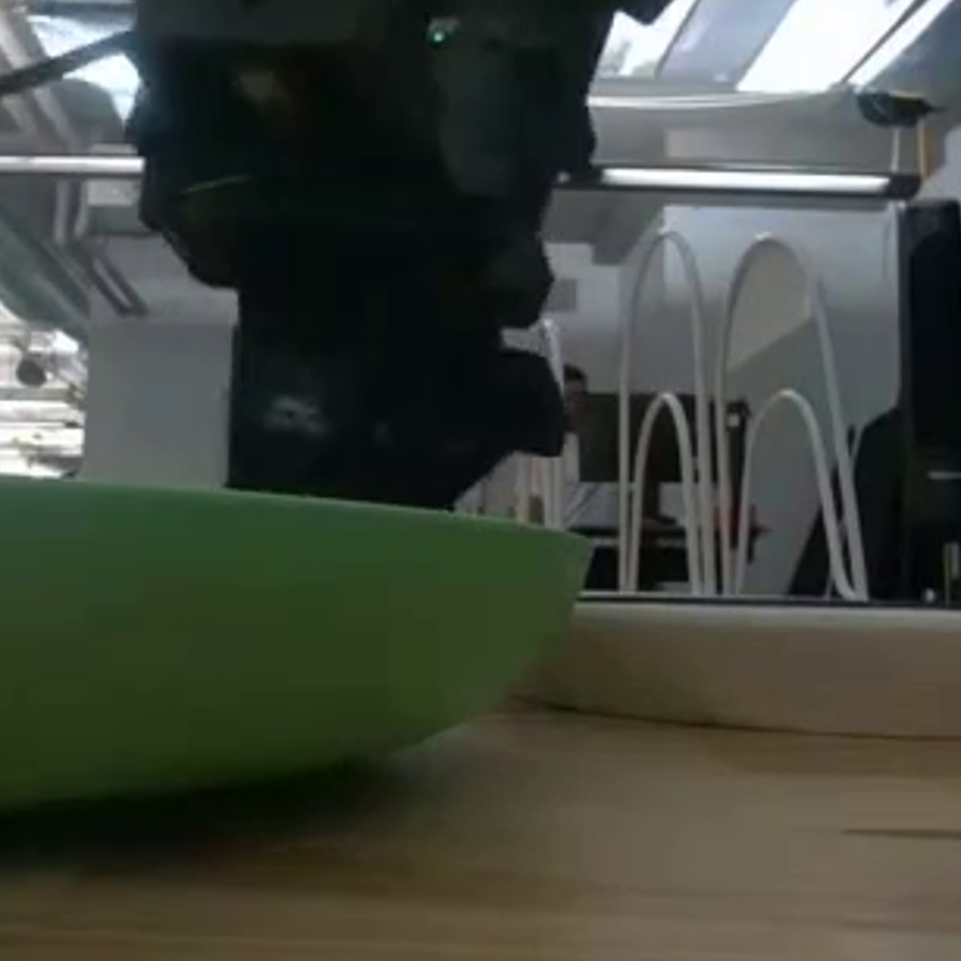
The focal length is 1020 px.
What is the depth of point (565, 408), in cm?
30.8
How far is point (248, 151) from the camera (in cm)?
26.6
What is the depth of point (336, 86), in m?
0.172
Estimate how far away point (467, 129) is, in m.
0.242
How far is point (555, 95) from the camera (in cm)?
25.2
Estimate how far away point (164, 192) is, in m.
0.273
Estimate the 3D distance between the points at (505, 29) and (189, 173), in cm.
8.8
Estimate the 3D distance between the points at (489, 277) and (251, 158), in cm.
6.9
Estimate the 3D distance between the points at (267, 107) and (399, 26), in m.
0.034
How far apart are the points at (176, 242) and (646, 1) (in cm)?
15.6
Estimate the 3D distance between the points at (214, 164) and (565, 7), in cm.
9.6
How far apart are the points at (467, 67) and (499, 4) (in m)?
0.019
